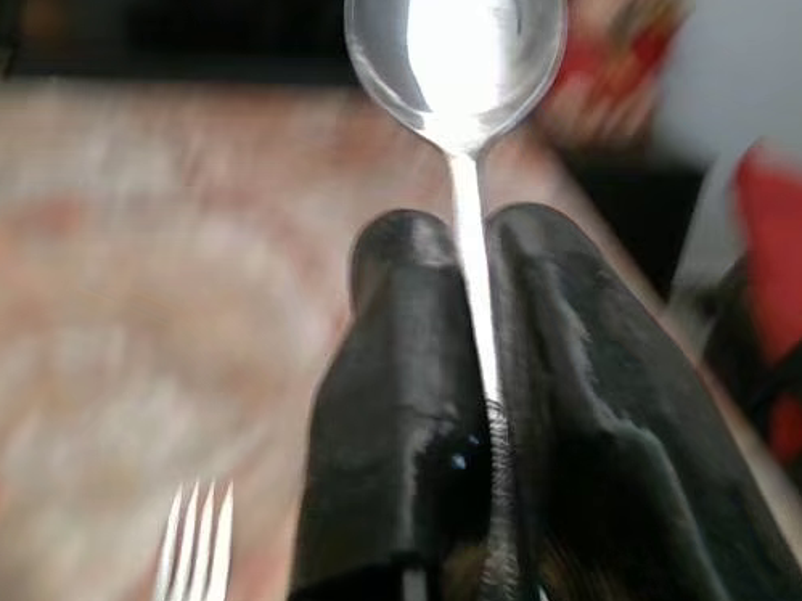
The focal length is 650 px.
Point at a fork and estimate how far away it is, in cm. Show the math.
Location: (192, 576)
Endpoints: (159, 560), (227, 572)
Apparent size = sqrt((227 - 159)**2 + (572 - 560)**2) = 69 px
Actual size ~ 2.6 cm
Distance = focal length * actual size / apparent size = 650 * 2.6 / 69 = 24.5 cm
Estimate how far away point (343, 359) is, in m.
0.069
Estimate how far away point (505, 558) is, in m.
0.067
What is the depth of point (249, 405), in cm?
31.0
